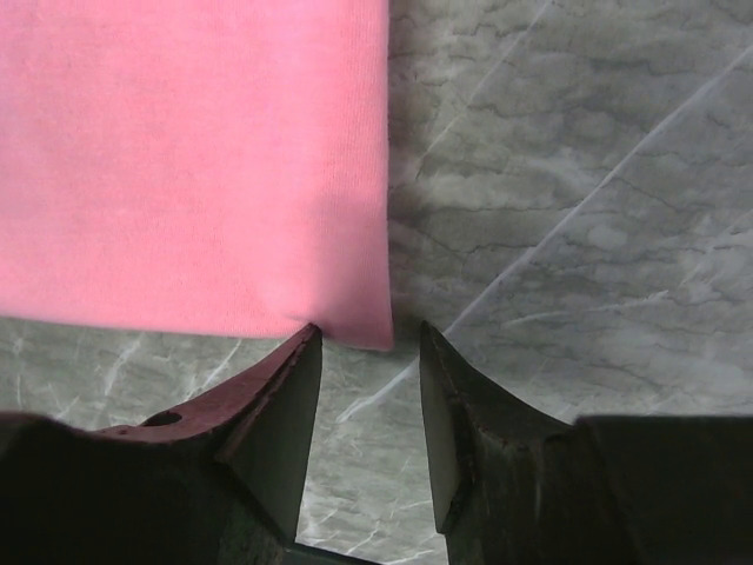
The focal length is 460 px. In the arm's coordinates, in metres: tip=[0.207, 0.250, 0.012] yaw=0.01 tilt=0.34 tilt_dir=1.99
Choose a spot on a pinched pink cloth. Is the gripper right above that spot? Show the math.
Pinched pink cloth: at (194, 144)
Spot straight below the gripper: (369, 337)
Offset right in the picture ≈ -0.042 m
Offset up in the picture ≈ 0.062 m
Picture right, in the arm's axes = (cos(yaw), sin(yaw)) = (cos(0.01), sin(0.01)) = (1.000, 0.010)
Picture up, in the arm's axes = (-sin(yaw), cos(yaw)) = (-0.010, 1.000)
Move = offset right × picture right + offset up × picture up = -0.042 × (1.000, 0.010) + 0.062 × (-0.010, 1.000) = (-0.043, 0.062) m
New position = tip + move = (0.207, 0.250) + (-0.043, 0.062) = (0.164, 0.312) m
Distance to move = √((-0.043)² + 0.062²) = 0.075 m
Lined up (within 0.02 m)? 0.075 ≥ 0.02, so no
